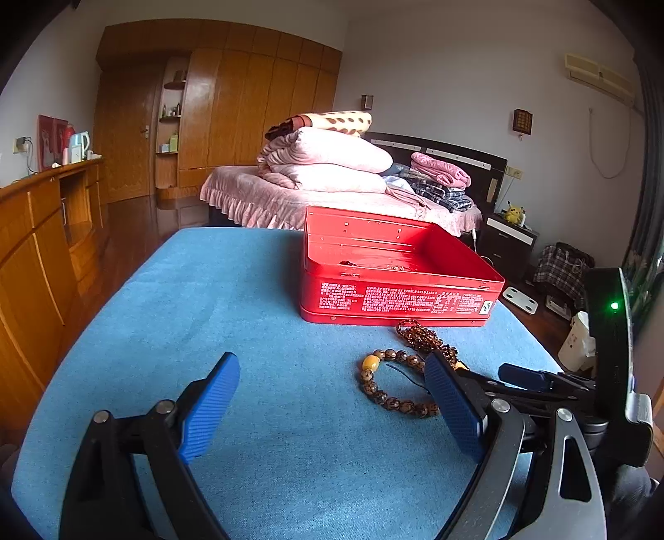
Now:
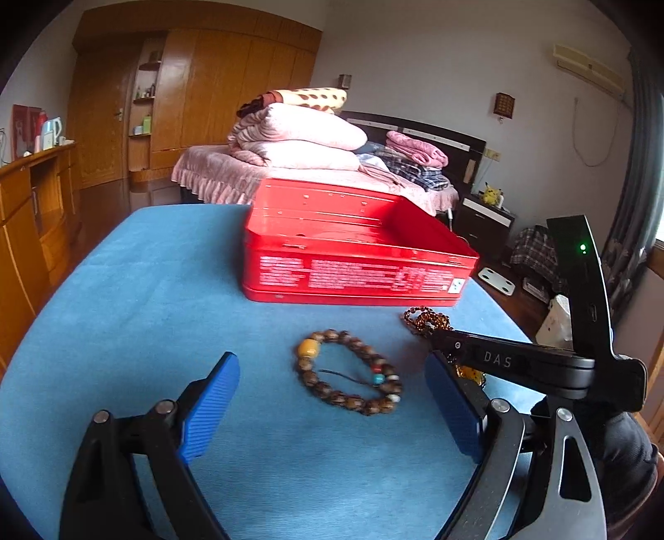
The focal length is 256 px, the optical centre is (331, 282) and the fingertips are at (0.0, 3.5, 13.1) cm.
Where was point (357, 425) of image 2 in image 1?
[409, 426]
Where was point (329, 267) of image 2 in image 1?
[379, 293]
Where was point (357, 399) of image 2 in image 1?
[410, 403]
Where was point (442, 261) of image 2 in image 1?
[474, 286]
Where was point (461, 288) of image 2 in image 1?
[490, 309]
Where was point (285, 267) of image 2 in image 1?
[341, 292]
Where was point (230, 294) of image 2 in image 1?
[287, 315]
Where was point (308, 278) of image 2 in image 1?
[361, 303]
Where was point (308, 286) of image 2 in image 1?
[361, 310]
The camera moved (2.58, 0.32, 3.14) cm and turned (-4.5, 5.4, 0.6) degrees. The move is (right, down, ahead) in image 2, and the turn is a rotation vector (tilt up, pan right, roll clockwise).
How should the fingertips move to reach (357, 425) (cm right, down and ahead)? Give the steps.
Match in image 1: (409, 426)
Lens distortion: too large to triangulate
Depth by eye ≈ 14.6 cm
Right of the camera ≈ 1.6 cm
Down from the camera ≈ 9.2 cm
Offset = (right, down, depth) - fingertips = (1.6, 9.2, 14.6) - (0.0, 3.5, 13.1) = (1.6, 5.7, 1.5) cm
Would closing now pinch that exact spot? no
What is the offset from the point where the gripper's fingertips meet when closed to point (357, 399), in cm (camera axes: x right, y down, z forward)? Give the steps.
Match in image 1: (410, 403)
Lens distortion: too large to triangulate
Depth by eye ≈ 15.5 cm
Right of the camera ≈ 1.7 cm
Down from the camera ≈ 7.7 cm
Offset = (right, down, depth) - fingertips = (1.7, 7.7, 15.5) - (0.0, 3.5, 13.1) = (1.7, 4.2, 2.4) cm
Would closing now pinch that exact spot? no
